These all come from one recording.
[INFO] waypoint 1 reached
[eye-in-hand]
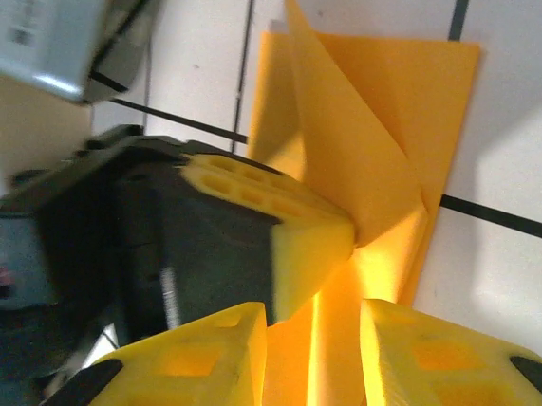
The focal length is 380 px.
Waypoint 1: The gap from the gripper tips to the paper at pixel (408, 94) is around 76 mm.
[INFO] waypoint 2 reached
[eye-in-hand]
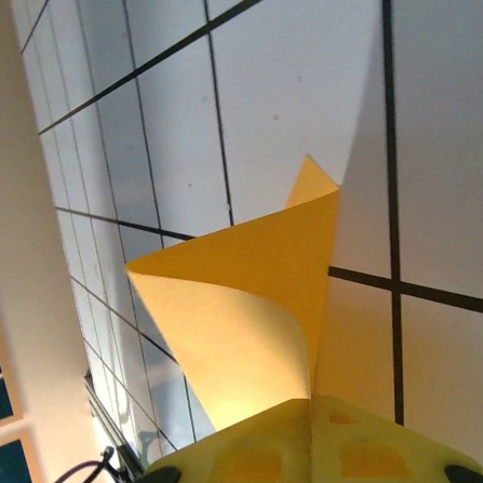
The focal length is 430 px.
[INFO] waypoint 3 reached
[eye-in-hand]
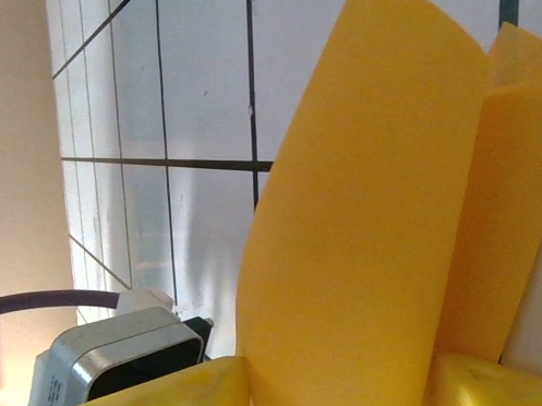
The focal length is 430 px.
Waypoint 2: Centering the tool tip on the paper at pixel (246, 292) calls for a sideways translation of 18 mm to the left.
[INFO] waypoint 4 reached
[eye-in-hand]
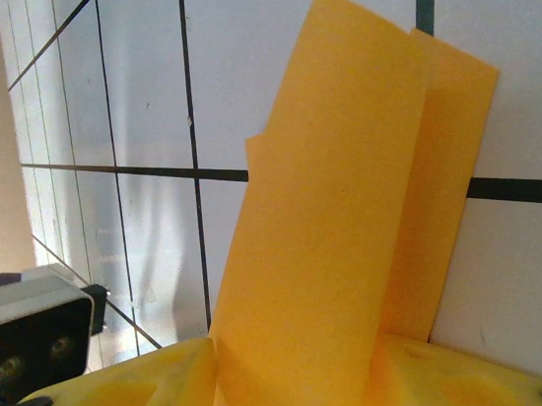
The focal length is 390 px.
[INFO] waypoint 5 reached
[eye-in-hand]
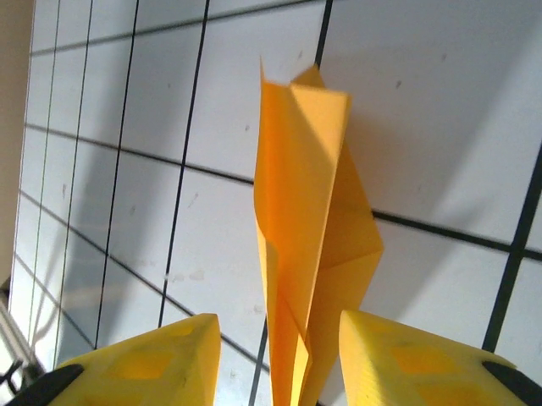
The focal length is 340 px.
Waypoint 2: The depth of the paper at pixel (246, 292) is 127 mm.
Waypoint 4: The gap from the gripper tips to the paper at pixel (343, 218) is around 38 mm.
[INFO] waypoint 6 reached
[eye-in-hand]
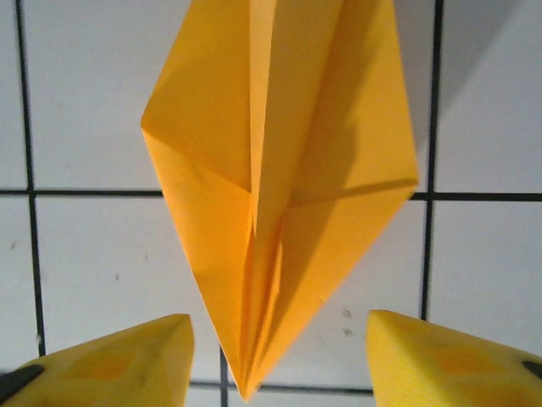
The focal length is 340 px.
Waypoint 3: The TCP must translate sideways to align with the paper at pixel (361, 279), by 4 mm to the right.
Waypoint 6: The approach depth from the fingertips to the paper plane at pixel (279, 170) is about 59 mm.
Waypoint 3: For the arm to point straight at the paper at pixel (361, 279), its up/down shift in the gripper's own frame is 25 mm up.
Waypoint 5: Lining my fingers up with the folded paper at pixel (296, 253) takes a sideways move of 9 mm to the right.
